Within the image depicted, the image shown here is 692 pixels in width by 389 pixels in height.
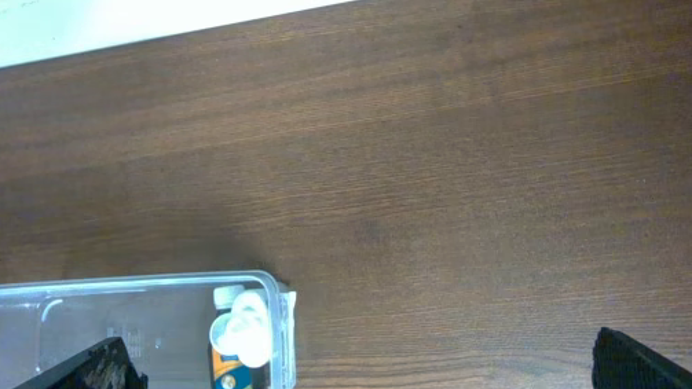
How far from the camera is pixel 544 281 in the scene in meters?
0.435

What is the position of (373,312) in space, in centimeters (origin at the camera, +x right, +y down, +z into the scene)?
(2.8, 12.0, 45.0)

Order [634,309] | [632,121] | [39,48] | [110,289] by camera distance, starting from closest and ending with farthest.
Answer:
[634,309]
[632,121]
[110,289]
[39,48]

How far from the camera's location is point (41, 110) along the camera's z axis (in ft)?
1.803

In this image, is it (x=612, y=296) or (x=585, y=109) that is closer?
(x=612, y=296)

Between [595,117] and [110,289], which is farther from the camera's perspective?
[110,289]

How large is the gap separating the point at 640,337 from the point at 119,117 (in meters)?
0.605

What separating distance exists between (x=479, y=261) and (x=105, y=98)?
47.5 centimetres

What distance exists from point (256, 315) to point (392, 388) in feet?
0.540

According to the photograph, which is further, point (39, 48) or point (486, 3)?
point (39, 48)

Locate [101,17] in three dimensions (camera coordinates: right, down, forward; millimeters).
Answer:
(-278, -202, 504)

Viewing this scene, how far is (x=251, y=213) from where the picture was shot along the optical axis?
488 millimetres

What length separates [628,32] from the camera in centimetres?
47.2

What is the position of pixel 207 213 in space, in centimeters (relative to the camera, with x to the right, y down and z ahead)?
(-15.4, 2.1, 49.4)

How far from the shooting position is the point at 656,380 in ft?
0.237

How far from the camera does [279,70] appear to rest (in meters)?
0.517

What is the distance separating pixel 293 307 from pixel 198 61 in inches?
12.23

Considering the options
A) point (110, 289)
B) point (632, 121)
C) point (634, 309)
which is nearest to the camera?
point (634, 309)

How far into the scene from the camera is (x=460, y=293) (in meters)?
0.443

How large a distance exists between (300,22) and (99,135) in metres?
0.275

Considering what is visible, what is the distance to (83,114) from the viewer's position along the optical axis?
54.1 centimetres

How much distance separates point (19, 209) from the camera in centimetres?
52.7

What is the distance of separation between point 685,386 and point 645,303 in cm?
42.8
